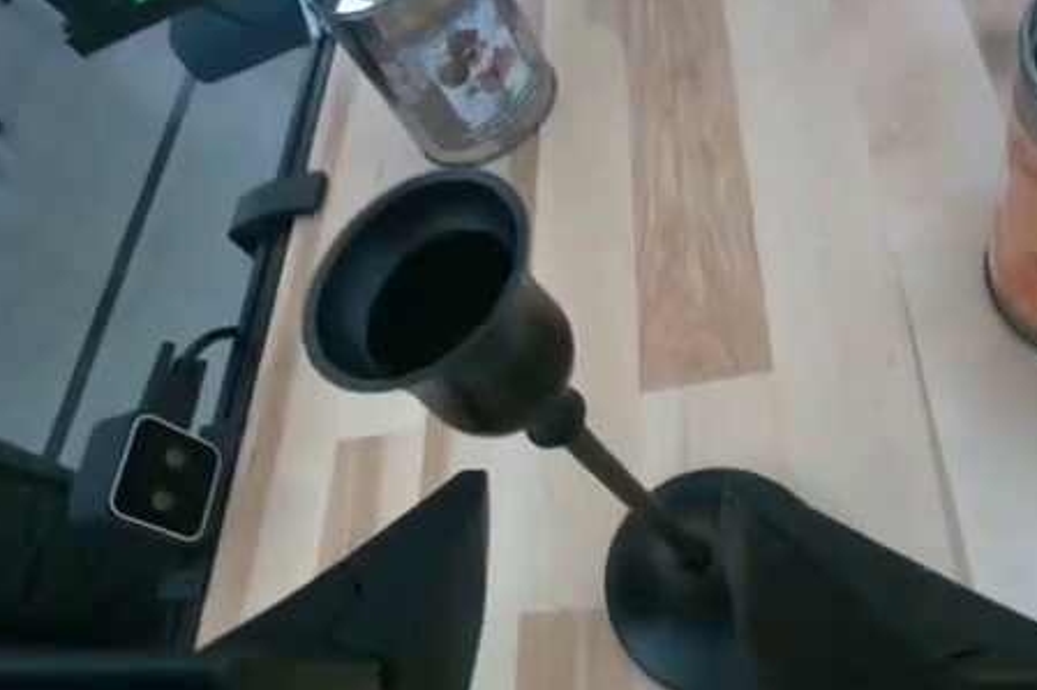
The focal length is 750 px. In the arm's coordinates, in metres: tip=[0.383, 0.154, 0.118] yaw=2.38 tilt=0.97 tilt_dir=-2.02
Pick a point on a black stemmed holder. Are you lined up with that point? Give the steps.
Black stemmed holder: pixel (435, 321)
Where the gripper would land if lowered vertically: (764, 658)
Offset right in the image ≈ -0.016 m
Offset up in the image ≈ 0.021 m
Image right, in the arm's axes = (cos(yaw), sin(yaw)) = (cos(2.38), sin(2.38)) = (-0.724, 0.690)
Image up, in the arm's axes = (-sin(yaw), cos(yaw)) = (-0.690, -0.724)
Move = offset right · image right + offset up · image up = -0.016 · (-0.724, 0.690) + 0.021 · (-0.690, -0.724) = (-0.003, -0.026) m
Goal = tip + move = (0.383, 0.154) + (-0.003, -0.026) = (0.380, 0.128) m
Length of the move = √((-0.003)² + (-0.026)²) = 0.026 m
Lined up (within 0.02 m)? 0.026 ≥ 0.02, so no
